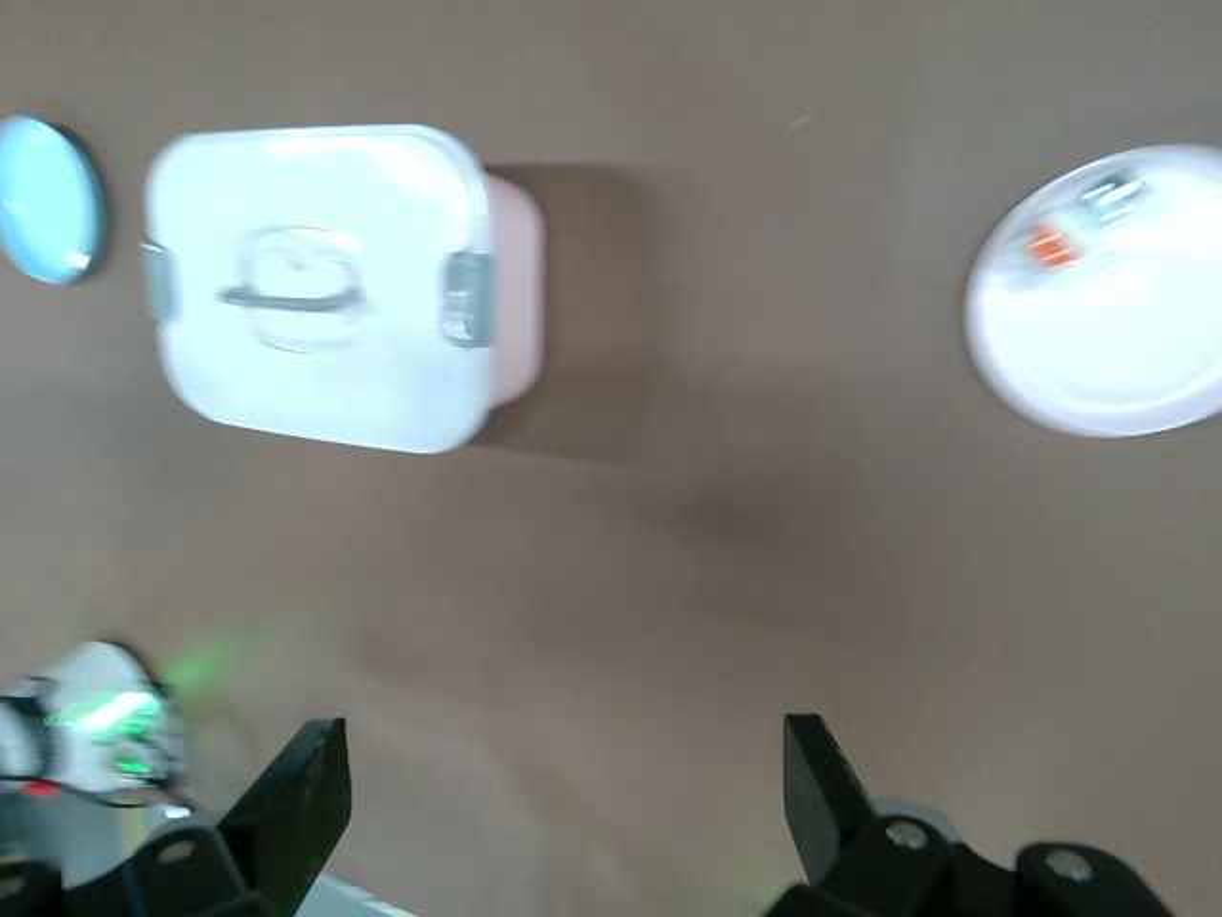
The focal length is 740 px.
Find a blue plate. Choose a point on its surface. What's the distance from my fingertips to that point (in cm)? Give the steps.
Where the fingertips would meet: at (566, 730), depth: about 16.4 cm
Blue plate: at (52, 209), depth: about 88.7 cm
Forward = object depth - fingertip depth = 88.7 - 16.4 = 72.3 cm
Right of the fingertips: about -67.1 cm
Down from the fingertips: about -36.6 cm
Distance = sqrt(forward^2 + right^2 + down^2) = sqrt(72.3^2 + (-67.1)^2 + (-36.6)^2) = 105.2 cm
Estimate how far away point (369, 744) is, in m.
0.879
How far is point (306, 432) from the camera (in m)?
0.617
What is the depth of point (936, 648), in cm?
59.9
